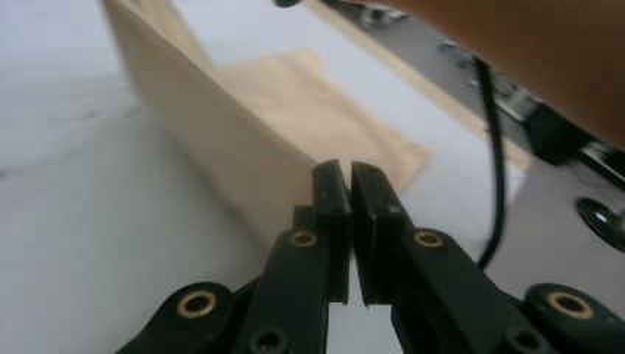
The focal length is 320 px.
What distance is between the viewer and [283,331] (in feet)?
0.160

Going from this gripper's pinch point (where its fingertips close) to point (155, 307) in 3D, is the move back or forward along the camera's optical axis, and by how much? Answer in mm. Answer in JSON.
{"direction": "forward", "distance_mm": 65}

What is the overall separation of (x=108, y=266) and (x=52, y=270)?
0.026 m

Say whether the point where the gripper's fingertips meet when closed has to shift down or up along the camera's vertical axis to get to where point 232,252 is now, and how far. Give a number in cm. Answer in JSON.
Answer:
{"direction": "down", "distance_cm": 4.3}

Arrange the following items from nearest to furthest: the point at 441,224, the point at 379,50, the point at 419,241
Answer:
the point at 419,241 < the point at 441,224 < the point at 379,50

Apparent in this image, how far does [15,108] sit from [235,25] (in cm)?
27.7

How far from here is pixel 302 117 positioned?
0.345 metres

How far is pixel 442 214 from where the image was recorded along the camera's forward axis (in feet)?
1.038

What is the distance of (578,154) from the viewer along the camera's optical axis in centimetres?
200.7

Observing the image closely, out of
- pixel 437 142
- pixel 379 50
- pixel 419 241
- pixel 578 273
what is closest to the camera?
pixel 419 241

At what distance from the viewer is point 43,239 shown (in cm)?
18.2

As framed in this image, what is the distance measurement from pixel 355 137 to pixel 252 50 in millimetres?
177

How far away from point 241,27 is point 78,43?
197 mm

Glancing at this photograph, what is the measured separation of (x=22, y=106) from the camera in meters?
0.235

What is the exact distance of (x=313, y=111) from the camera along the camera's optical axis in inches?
14.19

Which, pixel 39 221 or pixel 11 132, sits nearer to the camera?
pixel 39 221

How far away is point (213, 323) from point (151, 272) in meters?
0.161

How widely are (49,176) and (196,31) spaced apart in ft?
0.827

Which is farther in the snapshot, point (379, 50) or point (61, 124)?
point (379, 50)

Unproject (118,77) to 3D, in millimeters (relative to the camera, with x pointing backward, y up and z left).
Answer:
(-290, 92, 178)

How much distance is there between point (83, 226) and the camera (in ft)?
0.635

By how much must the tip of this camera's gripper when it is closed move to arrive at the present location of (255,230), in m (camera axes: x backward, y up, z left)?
(-0.116, -0.031, 0.051)

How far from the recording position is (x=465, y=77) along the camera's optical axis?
264.2cm

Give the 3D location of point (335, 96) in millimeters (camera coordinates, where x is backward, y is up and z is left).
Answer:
(-398, 101, -28)

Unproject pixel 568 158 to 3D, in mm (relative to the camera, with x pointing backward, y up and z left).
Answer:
(-2043, 124, -1641)

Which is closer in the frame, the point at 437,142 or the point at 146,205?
the point at 146,205

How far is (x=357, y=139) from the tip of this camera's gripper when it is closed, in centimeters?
24.8
